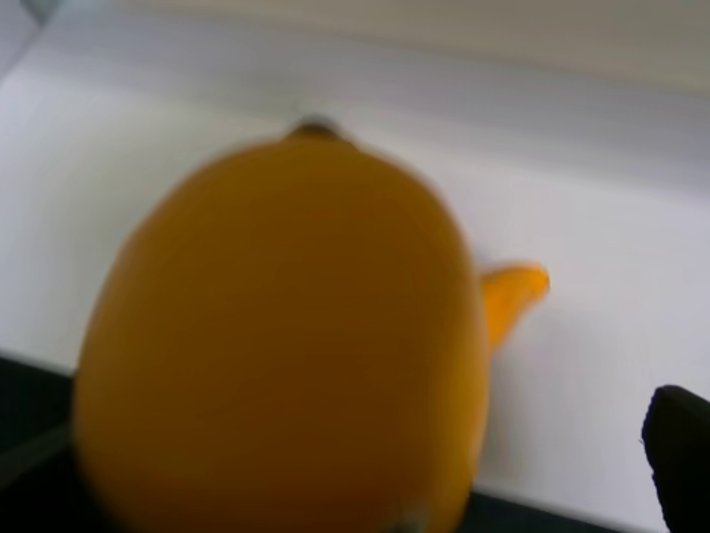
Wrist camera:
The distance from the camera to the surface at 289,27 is 271 millimeters.
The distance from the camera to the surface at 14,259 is 223 millimeters.
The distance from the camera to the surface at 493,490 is 162 millimeters.
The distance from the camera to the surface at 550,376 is 176 millimeters.
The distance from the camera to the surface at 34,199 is 237 millimeters.
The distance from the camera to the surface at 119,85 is 265 millimeters.
